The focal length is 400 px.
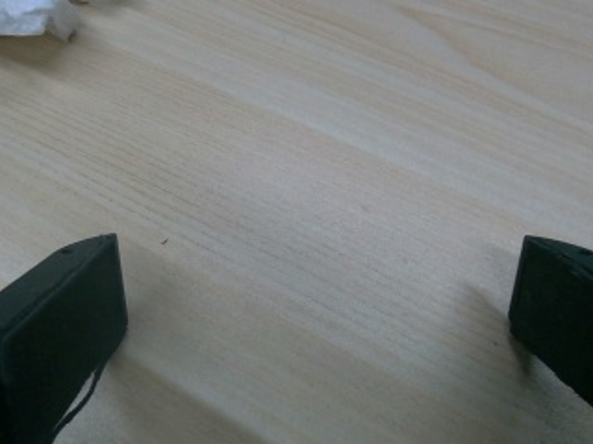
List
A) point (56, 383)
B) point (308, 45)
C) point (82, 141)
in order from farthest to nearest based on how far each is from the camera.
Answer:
point (308, 45), point (82, 141), point (56, 383)

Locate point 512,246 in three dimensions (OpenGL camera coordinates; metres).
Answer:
(0.057, -0.007, -0.109)

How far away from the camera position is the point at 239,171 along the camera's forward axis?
11.6 centimetres

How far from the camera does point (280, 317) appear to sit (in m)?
0.097

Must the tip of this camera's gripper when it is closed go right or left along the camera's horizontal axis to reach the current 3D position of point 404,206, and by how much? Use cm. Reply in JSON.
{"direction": "right", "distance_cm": 2.6}

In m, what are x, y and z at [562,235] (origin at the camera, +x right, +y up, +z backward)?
(0.072, -0.004, -0.111)

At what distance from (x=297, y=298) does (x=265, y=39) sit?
94 mm

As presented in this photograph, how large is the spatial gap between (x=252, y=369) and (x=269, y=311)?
0.014 metres

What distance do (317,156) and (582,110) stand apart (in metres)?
0.089

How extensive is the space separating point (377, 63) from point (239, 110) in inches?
1.99

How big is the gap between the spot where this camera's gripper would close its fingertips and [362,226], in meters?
0.014

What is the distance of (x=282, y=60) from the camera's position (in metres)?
0.138

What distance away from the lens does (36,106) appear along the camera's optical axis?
124 millimetres

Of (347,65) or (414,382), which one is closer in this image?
(414,382)

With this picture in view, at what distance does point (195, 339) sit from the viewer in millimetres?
94

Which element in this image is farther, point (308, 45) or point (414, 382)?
point (308, 45)

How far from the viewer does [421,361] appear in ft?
0.309

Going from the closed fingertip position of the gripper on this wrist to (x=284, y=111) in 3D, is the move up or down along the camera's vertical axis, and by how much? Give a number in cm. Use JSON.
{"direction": "up", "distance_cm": 4.1}

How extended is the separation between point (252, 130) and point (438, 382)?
0.085 meters

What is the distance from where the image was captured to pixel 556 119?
131 millimetres

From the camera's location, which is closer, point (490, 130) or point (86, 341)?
point (86, 341)

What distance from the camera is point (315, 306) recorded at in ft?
0.325

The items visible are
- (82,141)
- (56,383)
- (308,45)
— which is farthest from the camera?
(308,45)

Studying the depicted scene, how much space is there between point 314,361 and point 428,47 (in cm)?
11.5

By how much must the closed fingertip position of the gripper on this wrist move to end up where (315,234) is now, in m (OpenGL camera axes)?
(0.001, 0.003, 0.005)

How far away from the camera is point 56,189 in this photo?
0.111m

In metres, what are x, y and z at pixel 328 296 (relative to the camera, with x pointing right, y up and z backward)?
(0.008, -0.019, -0.100)
